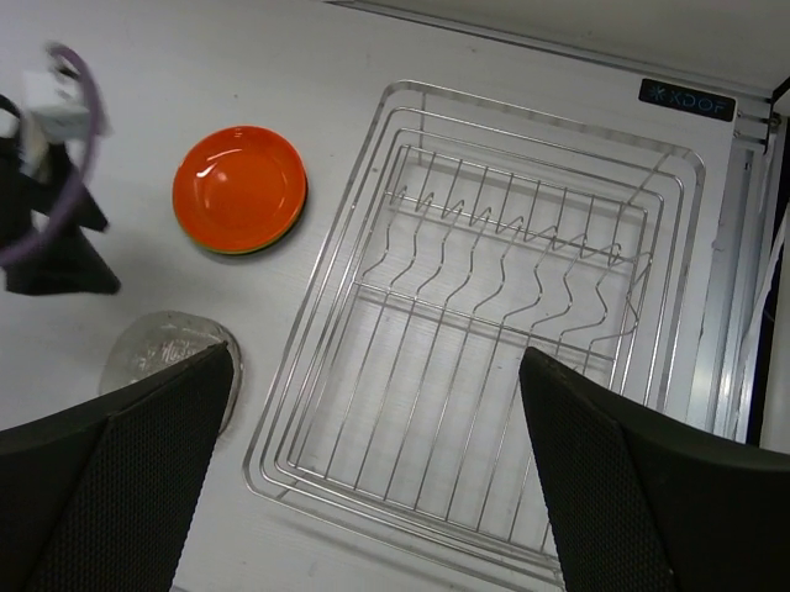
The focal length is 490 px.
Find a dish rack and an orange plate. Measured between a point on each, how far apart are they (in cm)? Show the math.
Dish rack: at (500, 228), depth ≈ 54.2 cm
Orange plate: at (240, 184), depth ≈ 55.7 cm
Gap across the image ≈ 30.2 cm
Depth gap = 55.7 − 54.2 = 1.5 cm
Total distance = √(gap across the image² + depth gap²) = √(30.2² + 1.5²) = 30.2 cm
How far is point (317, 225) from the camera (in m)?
0.554
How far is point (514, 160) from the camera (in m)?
0.561
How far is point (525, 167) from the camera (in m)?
0.558
